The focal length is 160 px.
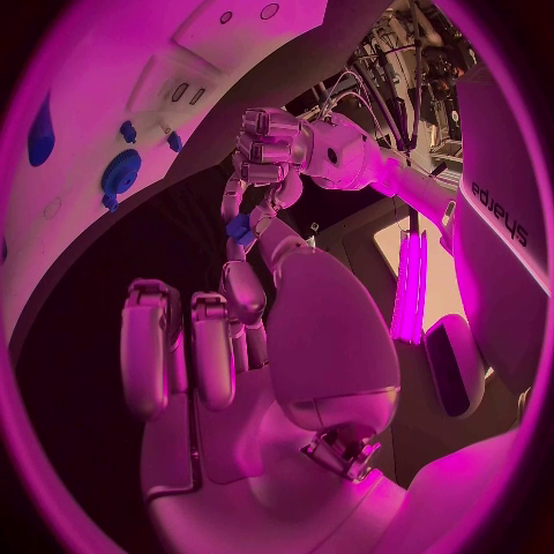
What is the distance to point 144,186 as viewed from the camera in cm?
22.9

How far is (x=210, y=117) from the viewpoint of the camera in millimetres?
220

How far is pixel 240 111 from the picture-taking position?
28.7cm

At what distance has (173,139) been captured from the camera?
0.177 metres

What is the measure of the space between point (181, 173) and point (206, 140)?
12.5cm

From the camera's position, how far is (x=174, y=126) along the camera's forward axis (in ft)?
0.529

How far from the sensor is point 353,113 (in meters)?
0.888

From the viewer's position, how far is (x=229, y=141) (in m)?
0.443

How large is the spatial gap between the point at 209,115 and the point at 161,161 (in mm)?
111

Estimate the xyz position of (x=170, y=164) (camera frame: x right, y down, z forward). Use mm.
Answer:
(-219, -190, 254)

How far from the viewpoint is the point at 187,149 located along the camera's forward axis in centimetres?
26.8

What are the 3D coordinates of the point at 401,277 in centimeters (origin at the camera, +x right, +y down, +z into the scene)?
(51.3, 0.5, 50.0)

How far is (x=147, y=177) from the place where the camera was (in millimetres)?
211

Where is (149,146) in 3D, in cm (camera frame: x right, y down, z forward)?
(-17.6, -14.9, 14.8)
